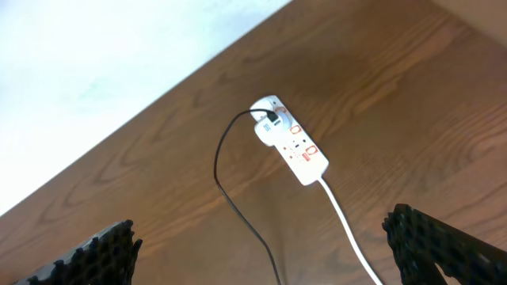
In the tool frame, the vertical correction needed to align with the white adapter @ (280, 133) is 12.2 cm down.
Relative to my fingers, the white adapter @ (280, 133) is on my right.
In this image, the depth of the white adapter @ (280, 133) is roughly 49.8 cm.
